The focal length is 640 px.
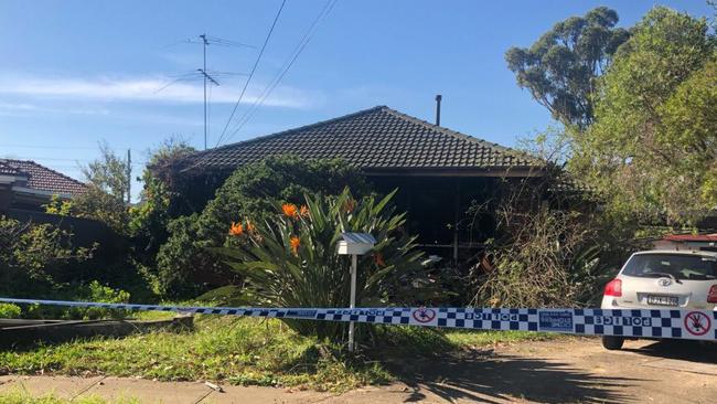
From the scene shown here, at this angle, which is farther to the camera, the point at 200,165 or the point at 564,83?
the point at 564,83

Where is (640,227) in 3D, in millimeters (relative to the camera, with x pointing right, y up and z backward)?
(6912, -636, -15594)

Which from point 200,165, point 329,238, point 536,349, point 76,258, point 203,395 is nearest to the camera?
point 203,395

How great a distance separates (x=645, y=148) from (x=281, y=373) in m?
11.9

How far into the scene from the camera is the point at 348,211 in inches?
310

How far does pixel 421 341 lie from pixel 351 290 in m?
1.41

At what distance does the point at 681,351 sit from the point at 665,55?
9.94 metres

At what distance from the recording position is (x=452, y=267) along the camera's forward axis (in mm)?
14125

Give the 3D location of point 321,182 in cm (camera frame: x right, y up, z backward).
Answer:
(-80, 42, -1377)

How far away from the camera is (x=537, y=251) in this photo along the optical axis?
39.1 feet

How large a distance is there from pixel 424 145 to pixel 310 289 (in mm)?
10131

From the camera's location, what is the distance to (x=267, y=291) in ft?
24.9

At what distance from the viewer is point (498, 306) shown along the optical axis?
1130cm

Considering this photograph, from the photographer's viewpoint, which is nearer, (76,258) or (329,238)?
(329,238)

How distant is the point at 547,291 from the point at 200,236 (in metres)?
7.02

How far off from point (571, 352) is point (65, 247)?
10583 mm

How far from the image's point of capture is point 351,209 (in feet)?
26.1

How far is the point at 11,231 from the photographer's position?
1157 cm

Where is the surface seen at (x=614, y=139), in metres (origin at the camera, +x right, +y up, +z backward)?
(6.71, 1.63, -16.64)

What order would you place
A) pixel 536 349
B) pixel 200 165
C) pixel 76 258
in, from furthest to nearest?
pixel 200 165
pixel 76 258
pixel 536 349

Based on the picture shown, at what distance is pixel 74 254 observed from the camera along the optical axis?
14172mm

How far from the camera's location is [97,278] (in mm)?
14250

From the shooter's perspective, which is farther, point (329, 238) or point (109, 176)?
point (109, 176)
